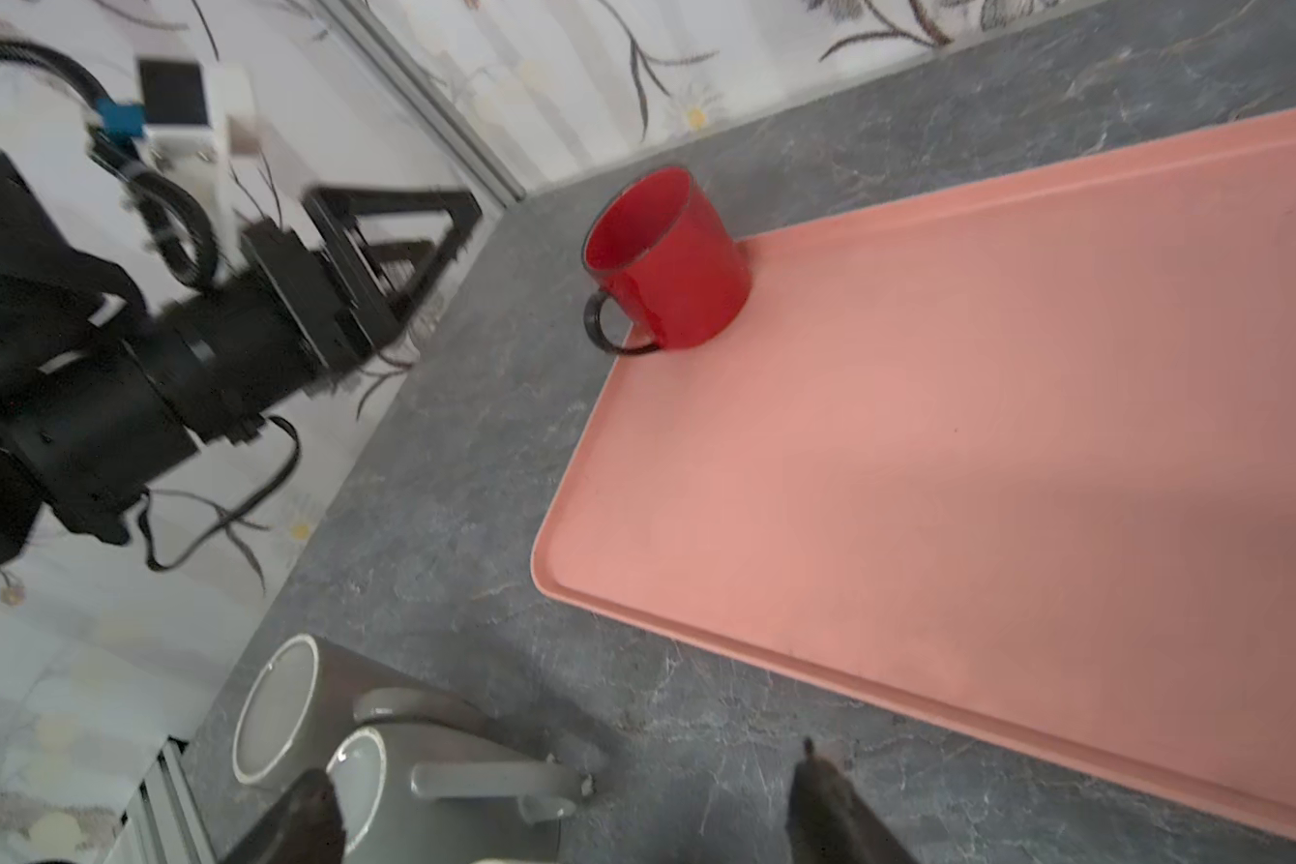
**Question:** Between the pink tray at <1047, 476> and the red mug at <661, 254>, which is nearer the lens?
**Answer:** the pink tray

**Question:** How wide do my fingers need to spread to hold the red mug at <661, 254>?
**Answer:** about 10.3 cm

